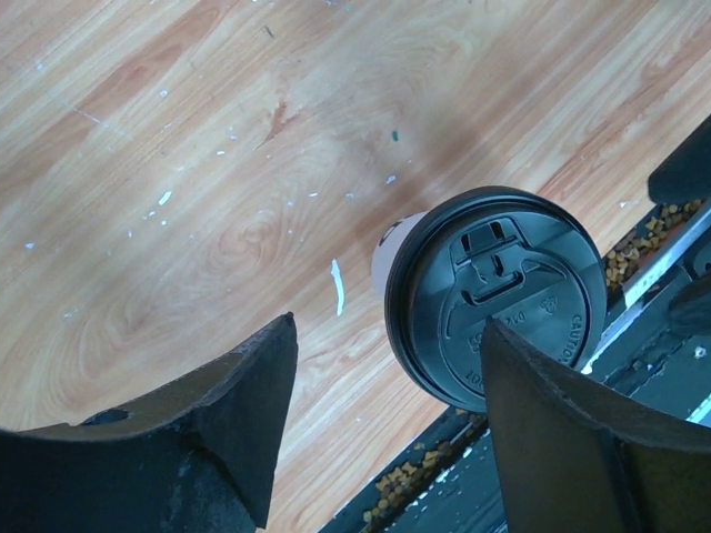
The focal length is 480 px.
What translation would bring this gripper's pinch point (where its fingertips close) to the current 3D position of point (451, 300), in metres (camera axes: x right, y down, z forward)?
(0.024, -0.007, 0.021)

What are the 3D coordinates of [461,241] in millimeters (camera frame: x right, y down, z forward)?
(37, -9, 167)

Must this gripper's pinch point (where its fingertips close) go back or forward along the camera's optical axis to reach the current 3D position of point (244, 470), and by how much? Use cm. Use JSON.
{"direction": "back", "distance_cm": 5.5}

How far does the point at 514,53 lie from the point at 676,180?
15.3cm

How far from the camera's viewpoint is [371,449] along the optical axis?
30.7 centimetres

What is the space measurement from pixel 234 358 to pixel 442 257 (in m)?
0.09

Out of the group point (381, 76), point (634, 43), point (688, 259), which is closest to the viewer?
point (381, 76)

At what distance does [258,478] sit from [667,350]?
34.1 centimetres

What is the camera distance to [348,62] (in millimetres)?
273

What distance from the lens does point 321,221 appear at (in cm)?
28.2

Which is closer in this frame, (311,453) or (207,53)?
(207,53)

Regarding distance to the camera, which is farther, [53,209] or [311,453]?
[311,453]

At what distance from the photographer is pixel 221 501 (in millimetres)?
82

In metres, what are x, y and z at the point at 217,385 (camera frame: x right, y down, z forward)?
(-0.026, 0.022, 0.092)

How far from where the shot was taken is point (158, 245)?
269mm

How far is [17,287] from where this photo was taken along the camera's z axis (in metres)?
0.26

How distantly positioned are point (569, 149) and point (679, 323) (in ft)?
0.65

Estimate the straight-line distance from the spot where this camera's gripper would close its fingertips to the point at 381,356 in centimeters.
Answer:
15.6

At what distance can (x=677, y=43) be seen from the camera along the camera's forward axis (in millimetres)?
306

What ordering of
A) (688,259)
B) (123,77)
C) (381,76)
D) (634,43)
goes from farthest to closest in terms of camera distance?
1. (688,259)
2. (634,43)
3. (381,76)
4. (123,77)

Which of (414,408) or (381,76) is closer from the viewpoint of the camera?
(381,76)

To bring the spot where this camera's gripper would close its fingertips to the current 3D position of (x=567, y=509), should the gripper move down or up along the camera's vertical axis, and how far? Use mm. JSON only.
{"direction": "down", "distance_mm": 20}

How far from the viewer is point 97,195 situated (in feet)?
0.86

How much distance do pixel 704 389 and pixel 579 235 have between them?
275mm

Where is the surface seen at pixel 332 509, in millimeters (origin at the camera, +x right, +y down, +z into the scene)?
(-14, 157, 309)

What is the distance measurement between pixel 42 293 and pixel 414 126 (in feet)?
0.73

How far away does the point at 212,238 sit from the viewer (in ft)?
0.90
